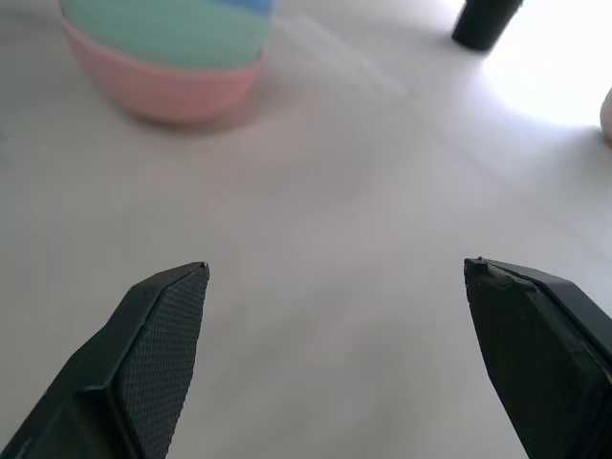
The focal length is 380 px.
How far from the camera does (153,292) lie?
0.250ft

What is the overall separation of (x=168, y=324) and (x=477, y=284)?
0.073 meters

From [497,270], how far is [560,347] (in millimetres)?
28

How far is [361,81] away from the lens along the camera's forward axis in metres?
0.382

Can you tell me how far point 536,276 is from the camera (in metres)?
0.079

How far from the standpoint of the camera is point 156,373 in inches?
2.68

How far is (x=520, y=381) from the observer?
7.4cm

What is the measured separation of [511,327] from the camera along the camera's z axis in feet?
0.255

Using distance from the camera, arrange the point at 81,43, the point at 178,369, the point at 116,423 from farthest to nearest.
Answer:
the point at 81,43
the point at 178,369
the point at 116,423

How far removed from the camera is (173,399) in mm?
75

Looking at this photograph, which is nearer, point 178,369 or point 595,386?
point 595,386

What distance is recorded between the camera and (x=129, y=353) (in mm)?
61

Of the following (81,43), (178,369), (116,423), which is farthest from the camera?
(81,43)

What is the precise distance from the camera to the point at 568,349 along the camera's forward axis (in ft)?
0.201

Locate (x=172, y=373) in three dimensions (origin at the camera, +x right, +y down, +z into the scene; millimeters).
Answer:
(-26, 29, 75)

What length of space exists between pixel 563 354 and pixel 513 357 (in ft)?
0.049

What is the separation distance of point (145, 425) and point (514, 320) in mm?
73

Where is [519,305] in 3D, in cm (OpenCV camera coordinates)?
(4.3, 1.5, 7.5)

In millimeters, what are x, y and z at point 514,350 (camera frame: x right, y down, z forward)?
(43, 24, 76)

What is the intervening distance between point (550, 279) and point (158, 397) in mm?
80

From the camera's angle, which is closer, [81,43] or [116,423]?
[116,423]

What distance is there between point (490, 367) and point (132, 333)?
0.252 ft
